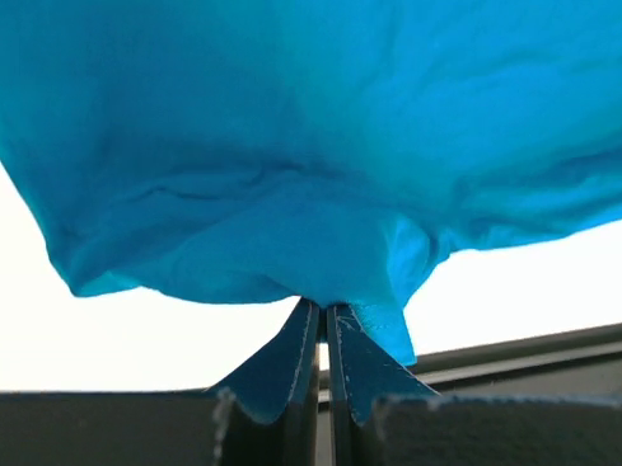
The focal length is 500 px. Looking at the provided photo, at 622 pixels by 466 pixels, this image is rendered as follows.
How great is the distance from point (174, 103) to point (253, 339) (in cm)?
15.1

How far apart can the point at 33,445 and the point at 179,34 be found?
22.6cm

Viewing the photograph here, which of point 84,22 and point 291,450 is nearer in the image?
point 291,450

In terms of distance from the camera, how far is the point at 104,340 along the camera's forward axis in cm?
29.2

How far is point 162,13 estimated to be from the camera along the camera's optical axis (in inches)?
8.79

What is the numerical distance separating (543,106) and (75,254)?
0.854 ft

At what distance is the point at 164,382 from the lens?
0.32 m

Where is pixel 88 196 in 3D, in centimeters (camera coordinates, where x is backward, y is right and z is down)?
(-24.6, -10.8, -1.8)

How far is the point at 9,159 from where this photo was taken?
233 mm

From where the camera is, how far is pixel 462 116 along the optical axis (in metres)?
0.27

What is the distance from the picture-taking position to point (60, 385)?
300 mm

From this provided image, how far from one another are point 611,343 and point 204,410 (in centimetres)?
44.9

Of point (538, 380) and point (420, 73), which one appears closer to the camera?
point (420, 73)

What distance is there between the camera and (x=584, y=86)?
27.6 centimetres

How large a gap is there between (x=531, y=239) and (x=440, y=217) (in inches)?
2.45

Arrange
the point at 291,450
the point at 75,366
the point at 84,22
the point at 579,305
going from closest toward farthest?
the point at 291,450 → the point at 84,22 → the point at 75,366 → the point at 579,305

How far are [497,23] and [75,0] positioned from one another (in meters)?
0.20

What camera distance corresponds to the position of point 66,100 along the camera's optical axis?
22.9 centimetres

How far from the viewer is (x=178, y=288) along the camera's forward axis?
0.800 ft

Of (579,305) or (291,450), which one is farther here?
(579,305)

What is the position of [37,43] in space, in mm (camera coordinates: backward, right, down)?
(-218, -117, -81)

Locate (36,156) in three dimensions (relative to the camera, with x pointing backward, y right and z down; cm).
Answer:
(-23.4, -12.7, -3.5)

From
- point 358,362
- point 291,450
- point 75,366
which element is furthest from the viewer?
point 75,366
